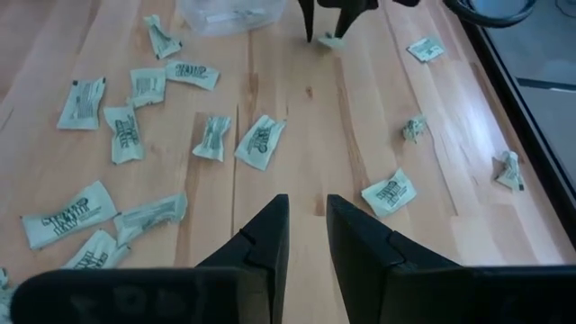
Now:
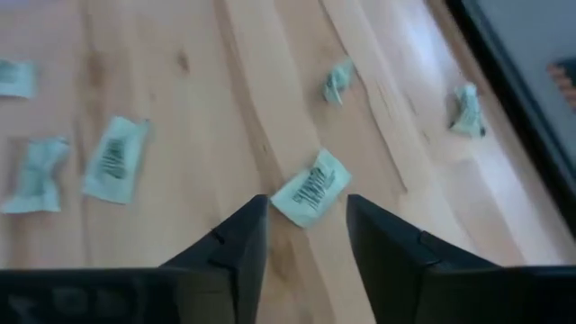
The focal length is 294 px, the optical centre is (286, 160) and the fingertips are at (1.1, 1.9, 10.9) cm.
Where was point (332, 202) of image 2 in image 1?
[403, 205]
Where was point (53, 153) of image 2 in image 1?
[225, 125]
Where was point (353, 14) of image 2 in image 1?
[428, 87]
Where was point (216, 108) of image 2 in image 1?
[328, 126]
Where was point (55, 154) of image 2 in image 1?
[226, 127]
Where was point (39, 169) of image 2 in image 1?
[215, 133]
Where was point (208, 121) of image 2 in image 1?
[321, 132]
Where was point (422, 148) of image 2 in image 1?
[472, 188]
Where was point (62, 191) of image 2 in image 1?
[224, 150]
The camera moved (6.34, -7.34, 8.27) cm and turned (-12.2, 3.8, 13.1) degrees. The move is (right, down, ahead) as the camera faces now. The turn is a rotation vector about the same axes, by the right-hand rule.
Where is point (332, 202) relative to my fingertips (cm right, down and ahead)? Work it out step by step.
Match in image 1: (403, 205)
Lens distortion: small
With the camera's turn undone = (403, 205) rotated by (12.2, -3.8, -13.1) degrees = (381, 117)
Parallax in y = 117 - 202 = -85 px
Pixels from centre = 117 - 160 = -43 px
Depth = (focal length * move down - pixels from centre * move ahead) / parallax = (294 * (-7.34) - (-43) * 8.27) / (-85) = (-2157.96 - (-355.61)) / (-85) = -1802.35 / (-85) = 21.2 cm
Right of the camera = (x - centre x) * depth / focal length = (332 - 286) * 21.2 / 294 = 3.3 cm
Down from the camera = (y - centre y) * depth / focal length = (202 - 160) * 21.2 / 294 = 3.0 cm
From the fingertips = (right, down, depth) - fingertips = (3.3, 3.0, 21.2) - (1.1, 1.9, 10.9) = (2.2, 1.1, 10.3) cm
Would the fingertips close on that exact spot? no
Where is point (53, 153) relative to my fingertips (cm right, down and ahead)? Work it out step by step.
Match in image 1: (225, 125)
Lens distortion: small
With the camera's turn undone = (225, 125) rotated by (12.2, -3.8, -13.1) degrees = (187, 77)
Parallax in x = 187 - 53 = 134 px
Pixels from centre = 187 - 286 = -99 px
Depth = (focal length * move right - pixels from centre * move ahead) / parallax = (294 * 6.34 - (-99) * 8.27) / 134 = (1863.96 - (-818.73)) / 134 = 2682.69 / 134 = 20.0 cm
Right of the camera: about -16.1 cm
Down from the camera: about -0.5 cm
From the fingertips = (right, down, depth) - fingertips = (-16.1, -0.5, 20.0) - (1.1, 1.9, 10.9) = (-17.2, -2.4, 9.1) cm
Would the fingertips close on that exact spot? no
